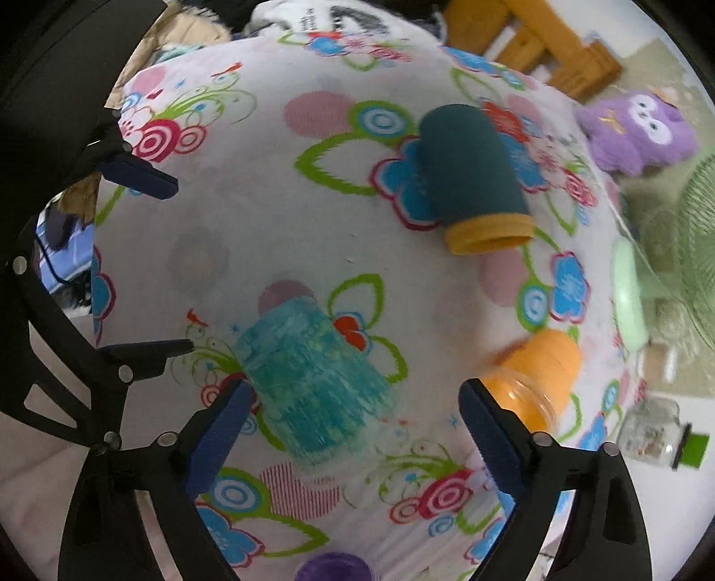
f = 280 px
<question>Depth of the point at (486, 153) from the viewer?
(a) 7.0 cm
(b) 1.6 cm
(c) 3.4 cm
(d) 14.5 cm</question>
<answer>d</answer>
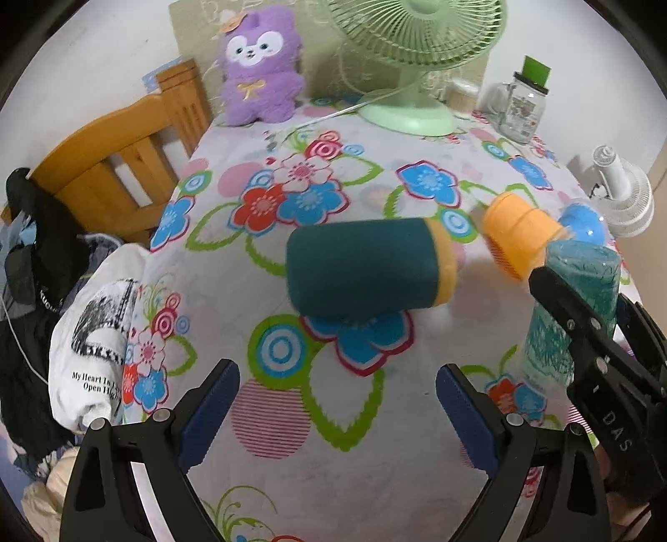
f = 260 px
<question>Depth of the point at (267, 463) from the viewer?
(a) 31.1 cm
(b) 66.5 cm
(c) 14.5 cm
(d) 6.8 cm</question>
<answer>c</answer>
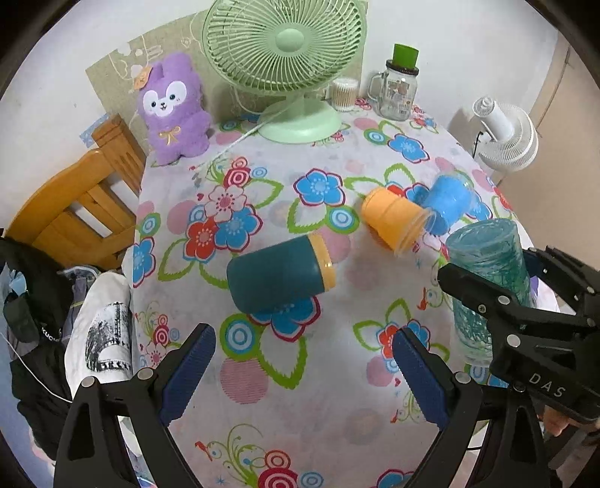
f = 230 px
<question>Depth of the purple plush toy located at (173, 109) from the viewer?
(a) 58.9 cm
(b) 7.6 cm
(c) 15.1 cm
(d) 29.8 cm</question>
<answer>d</answer>
